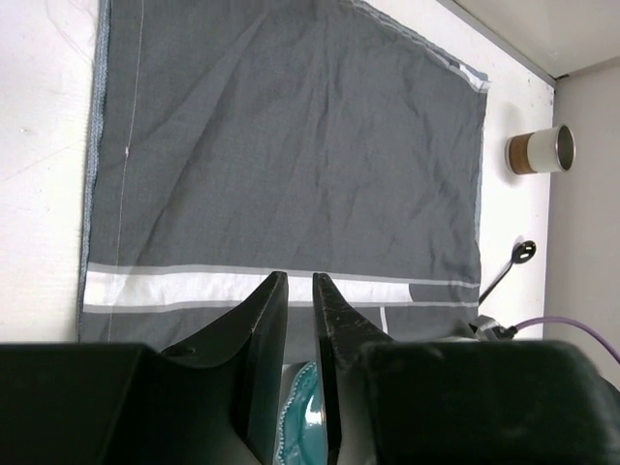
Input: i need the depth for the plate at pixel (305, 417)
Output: 0.384 m
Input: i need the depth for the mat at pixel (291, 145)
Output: 0.382 m
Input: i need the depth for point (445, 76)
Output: 0.533 m
